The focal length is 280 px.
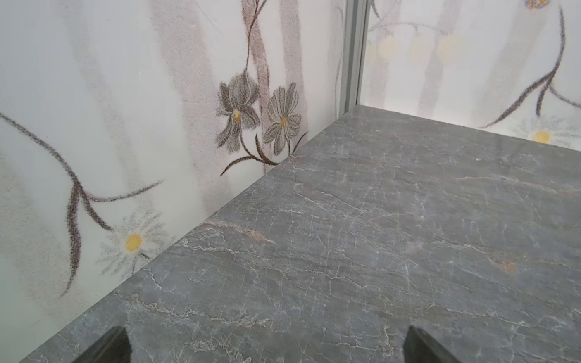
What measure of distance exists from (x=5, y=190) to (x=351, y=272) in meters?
0.30

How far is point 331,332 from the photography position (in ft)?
0.74

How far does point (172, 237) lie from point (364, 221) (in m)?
0.24

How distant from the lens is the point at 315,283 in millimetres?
262

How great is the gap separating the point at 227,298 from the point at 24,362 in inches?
6.66

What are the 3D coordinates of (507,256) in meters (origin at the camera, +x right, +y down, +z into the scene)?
(0.207, 0.067, 0.284)

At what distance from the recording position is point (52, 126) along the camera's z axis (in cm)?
21.6

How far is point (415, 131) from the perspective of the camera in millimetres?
483

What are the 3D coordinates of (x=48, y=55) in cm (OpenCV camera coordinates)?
(-19.0, -9.2, 20.1)

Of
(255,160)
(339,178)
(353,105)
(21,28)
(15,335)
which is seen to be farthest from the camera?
(353,105)

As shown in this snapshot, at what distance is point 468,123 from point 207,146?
0.45m

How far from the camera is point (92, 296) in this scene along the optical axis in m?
0.29

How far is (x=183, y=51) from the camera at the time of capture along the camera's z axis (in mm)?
291

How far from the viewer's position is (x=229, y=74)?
13.78 inches

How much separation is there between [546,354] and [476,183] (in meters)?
0.20

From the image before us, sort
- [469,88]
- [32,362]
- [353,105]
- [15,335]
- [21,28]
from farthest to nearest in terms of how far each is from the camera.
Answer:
[353,105], [469,88], [15,335], [32,362], [21,28]

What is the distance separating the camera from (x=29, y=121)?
203 mm

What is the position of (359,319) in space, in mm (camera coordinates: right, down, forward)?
(56, 107, 235)

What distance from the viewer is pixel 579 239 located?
299 mm

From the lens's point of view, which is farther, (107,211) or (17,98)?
(107,211)

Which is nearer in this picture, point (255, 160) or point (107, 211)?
point (107, 211)

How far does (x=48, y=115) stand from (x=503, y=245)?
432 millimetres
